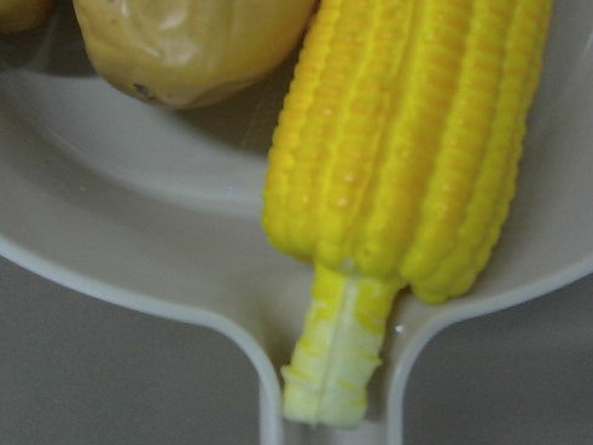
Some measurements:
the depth at the spot at (480, 235)?
Answer:
About 12.6 cm.
Does the spot at (184, 153) appear deeper in the image than the spot at (362, 126)?
Answer:
yes
Let me know whether the spot at (379, 351) is farther from the camera than 7 cm.
Answer:
yes
